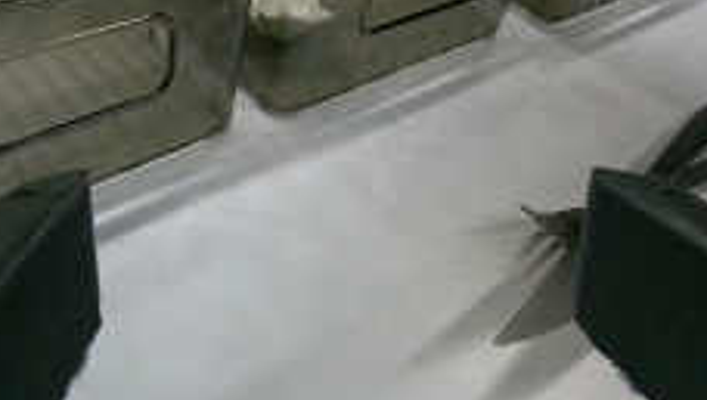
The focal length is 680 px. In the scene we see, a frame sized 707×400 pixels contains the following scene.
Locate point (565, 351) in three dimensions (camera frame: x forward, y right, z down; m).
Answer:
(0.222, 0.066, 0.047)

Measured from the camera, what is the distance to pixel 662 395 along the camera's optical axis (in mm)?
91

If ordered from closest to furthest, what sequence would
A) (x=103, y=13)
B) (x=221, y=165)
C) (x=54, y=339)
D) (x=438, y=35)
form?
(x=54, y=339), (x=103, y=13), (x=221, y=165), (x=438, y=35)

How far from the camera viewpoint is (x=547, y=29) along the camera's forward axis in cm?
36.8

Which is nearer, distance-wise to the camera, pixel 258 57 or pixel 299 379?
pixel 299 379

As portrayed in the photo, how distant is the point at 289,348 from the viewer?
0.645 ft

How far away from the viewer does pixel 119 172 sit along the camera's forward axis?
0.222m

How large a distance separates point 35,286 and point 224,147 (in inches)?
6.95

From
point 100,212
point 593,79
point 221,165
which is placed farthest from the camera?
point 593,79

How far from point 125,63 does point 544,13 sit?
223 millimetres

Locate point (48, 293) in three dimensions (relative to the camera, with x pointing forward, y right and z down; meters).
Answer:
(0.077, -0.036, 0.011)

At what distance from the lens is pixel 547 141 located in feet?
0.976

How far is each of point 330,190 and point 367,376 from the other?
2.88 inches

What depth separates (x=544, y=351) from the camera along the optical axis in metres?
0.220

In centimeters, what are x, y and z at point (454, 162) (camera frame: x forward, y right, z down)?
(27.3, 3.9, -1.5)

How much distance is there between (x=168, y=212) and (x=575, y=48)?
24.2cm

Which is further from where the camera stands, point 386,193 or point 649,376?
point 386,193

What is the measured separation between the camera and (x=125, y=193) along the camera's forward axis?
220 millimetres

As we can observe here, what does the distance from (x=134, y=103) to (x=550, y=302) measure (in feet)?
0.455

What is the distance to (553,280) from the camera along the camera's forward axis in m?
0.211

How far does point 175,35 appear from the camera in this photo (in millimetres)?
198

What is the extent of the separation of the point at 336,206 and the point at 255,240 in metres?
0.035

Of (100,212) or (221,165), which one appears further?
(221,165)
